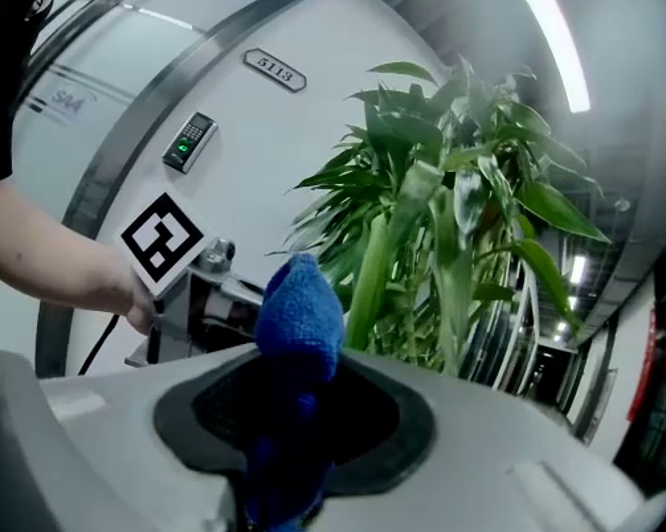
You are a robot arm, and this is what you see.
How far is the surface at (273,216) from where the picture was taken? In metres, please. -> I'd say 0.593 m.
What is the distance between the camera and the surface at (363,291)? In metres, please. -> The camera is 0.223 m from the surface at (363,291).
The surface at (245,170) is less than 0.2 m from camera, true? -> Nope.
Which of these two is further from the camera: the surface at (302,339), the surface at (280,211)? -> The farther one is the surface at (280,211).
Work out how far the surface at (250,184) is from the camera's viewpoint. In metres, please. -> Somewhere near 0.546 m.
Tell me the distance between the camera and the surface at (327,312). In metres, please. -> Its depth is about 0.086 m.
